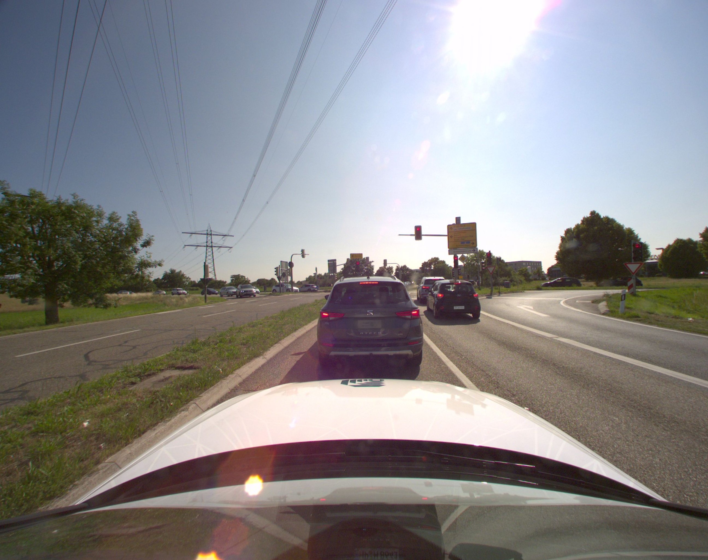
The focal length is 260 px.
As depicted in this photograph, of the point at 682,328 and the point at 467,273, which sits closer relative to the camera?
the point at 682,328

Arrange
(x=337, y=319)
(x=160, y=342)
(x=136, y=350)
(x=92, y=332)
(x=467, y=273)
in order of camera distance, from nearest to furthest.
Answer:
(x=337, y=319), (x=136, y=350), (x=160, y=342), (x=92, y=332), (x=467, y=273)

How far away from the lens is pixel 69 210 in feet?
36.6

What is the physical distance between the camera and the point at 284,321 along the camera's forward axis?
29.0 ft

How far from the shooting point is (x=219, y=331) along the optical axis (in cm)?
812

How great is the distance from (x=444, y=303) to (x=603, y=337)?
14.7 ft

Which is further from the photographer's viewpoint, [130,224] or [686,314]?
[130,224]

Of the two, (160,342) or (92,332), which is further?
(92,332)

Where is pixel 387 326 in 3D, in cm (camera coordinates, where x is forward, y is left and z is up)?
(407, -44, -72)

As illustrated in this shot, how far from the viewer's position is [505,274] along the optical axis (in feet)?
228

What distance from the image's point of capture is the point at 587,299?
15.4 metres

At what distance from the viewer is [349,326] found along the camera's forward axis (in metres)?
4.05

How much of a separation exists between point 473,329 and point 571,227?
147ft

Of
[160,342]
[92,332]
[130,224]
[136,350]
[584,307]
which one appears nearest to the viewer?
[136,350]

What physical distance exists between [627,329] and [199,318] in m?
15.2

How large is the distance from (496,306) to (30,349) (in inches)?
657

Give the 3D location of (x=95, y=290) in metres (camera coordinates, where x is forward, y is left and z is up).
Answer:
(14.52, 14.43, -0.64)

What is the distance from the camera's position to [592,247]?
35344 mm

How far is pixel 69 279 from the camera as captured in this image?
11.2 meters

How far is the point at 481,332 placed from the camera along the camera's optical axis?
7350mm

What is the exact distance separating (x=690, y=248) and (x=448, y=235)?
85.2m

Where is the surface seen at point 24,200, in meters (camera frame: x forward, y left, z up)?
(11.03, 13.90, 3.20)

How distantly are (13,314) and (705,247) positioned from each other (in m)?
82.0
